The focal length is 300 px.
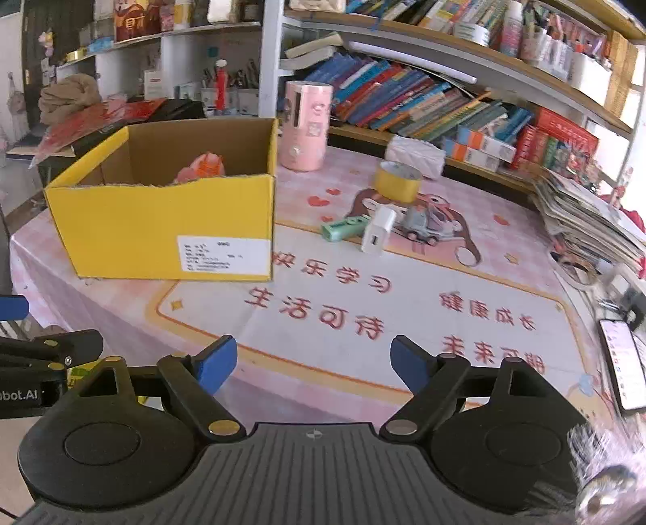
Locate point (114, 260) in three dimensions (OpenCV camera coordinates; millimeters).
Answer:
(-207, -9, 265)

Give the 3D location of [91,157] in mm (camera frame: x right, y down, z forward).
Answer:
(-267, -135, 274)

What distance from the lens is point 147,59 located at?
0.91m

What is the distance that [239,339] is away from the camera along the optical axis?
251mm

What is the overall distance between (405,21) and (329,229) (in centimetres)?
59.1

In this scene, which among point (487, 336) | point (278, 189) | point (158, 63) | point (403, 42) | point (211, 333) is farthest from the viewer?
point (158, 63)

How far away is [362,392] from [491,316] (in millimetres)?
188

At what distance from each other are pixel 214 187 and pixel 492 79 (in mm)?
798

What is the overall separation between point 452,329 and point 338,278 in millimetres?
134

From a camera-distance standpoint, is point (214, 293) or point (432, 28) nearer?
point (214, 293)

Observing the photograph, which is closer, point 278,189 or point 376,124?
point 278,189

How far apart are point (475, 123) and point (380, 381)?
0.67m

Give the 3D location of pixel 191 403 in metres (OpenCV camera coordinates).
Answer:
(-0.029, 0.033, 0.063)

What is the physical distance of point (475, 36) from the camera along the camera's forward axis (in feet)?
1.36

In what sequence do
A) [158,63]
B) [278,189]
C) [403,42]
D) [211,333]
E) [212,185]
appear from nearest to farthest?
[212,185], [211,333], [278,189], [403,42], [158,63]

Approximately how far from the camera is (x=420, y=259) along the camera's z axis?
1.201 ft

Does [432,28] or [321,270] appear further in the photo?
[432,28]

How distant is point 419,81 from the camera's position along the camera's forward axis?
58.2cm

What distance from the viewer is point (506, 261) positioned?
39.0 cm

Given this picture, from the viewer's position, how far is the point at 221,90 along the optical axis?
655mm

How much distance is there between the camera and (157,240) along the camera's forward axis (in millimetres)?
257

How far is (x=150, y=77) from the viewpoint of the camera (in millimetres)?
770

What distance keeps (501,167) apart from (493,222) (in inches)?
9.47
